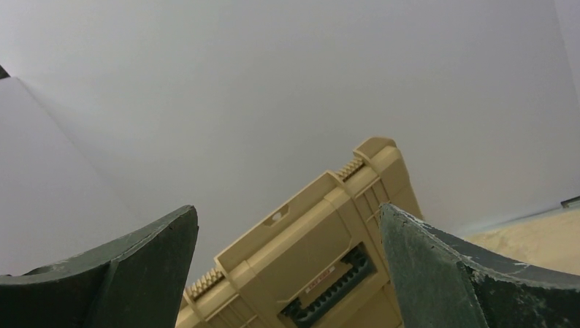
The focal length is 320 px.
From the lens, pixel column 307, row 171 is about 82.1cm away.
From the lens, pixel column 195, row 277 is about 113.7cm away.
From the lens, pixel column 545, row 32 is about 57.4cm away.
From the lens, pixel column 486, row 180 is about 73.1cm away.
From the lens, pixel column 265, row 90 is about 74.1cm away.
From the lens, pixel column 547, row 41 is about 57.9cm away.
